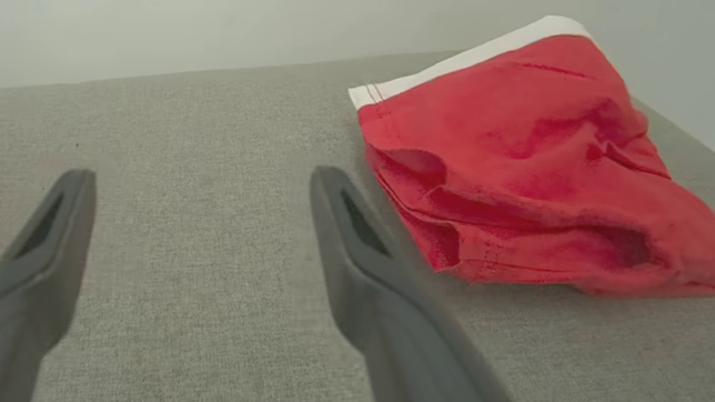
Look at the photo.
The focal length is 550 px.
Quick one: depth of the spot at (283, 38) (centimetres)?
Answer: I'd estimate 57.8 centimetres.
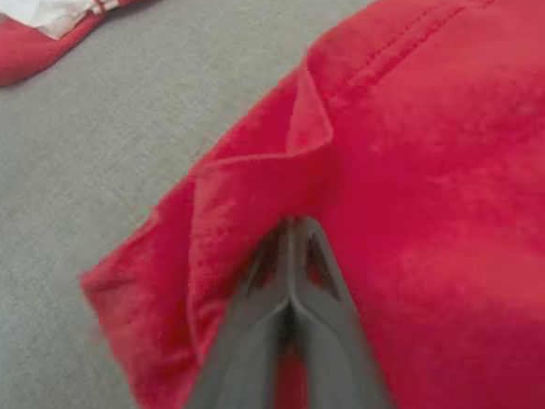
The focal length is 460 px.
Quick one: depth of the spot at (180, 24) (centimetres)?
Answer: I'd estimate 28.2 centimetres.
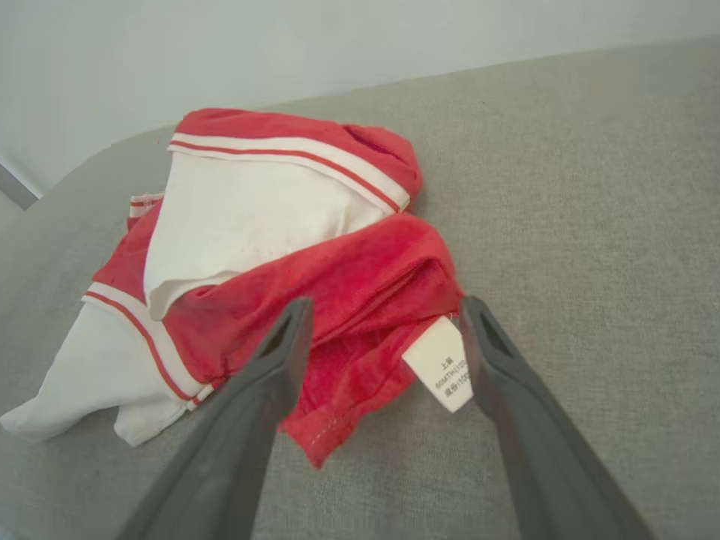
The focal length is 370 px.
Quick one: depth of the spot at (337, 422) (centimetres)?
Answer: I'd estimate 13.8 centimetres.
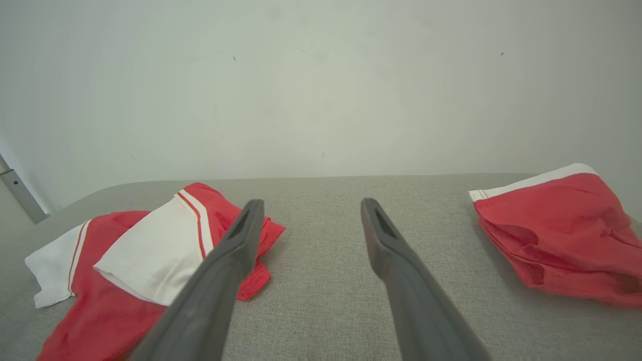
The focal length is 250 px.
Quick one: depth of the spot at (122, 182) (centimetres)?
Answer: I'd estimate 74.6 centimetres.
